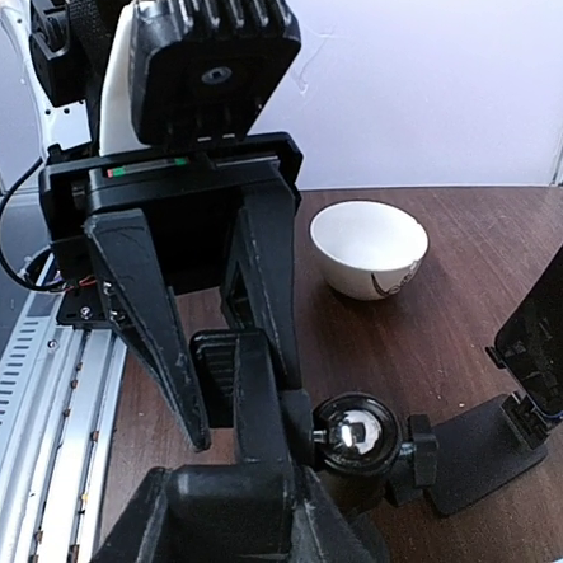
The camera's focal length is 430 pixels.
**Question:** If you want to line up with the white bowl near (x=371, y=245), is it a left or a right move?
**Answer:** right

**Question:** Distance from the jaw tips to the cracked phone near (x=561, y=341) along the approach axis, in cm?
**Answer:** about 9.5 centimetres

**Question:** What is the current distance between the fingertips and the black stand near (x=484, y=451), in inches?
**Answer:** about 11.0 inches

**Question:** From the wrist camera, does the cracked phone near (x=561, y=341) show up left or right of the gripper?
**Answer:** right

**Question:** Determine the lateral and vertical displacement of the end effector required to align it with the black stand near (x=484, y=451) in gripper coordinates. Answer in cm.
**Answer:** right by 19.8 centimetres, then down by 15.7 centimetres

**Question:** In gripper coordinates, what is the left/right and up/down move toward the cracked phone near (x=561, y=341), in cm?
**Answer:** right by 19.3 centimetres, then down by 3.6 centimetres

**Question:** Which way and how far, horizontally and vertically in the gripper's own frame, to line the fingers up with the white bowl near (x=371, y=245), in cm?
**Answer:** right by 15.6 centimetres, then down by 8.2 centimetres

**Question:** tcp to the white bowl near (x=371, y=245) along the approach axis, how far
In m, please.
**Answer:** about 0.349 metres

